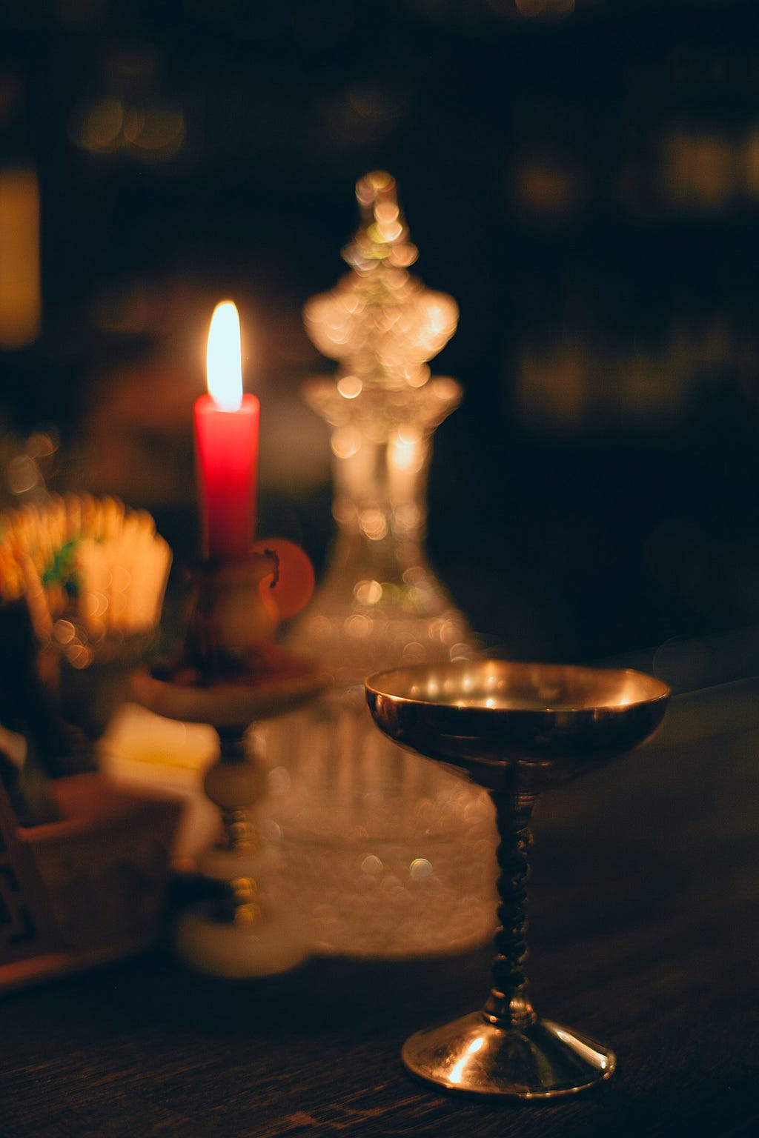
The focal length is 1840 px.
Question: Is the red taper candle small enough across to fit a 5 cm opening?
Answer: Yes.

Question: Is the faceted glass stopper small enough across to fit a 3 cm opening?
Answer: No.

Question: I'd like the real length of the red taper candle, please. Report lengths in cm. Tell me briefly.
Answer: I'd say 8.9 cm.

Question: How long is the faceted glass stopper in actual size in cm? Tell me briefly.
Answer: Looks like 9.0 cm.

Question: So which is further, the faceted glass stopper or the red taper candle? Tell me briefly.
Answer: The faceted glass stopper, I'd say.

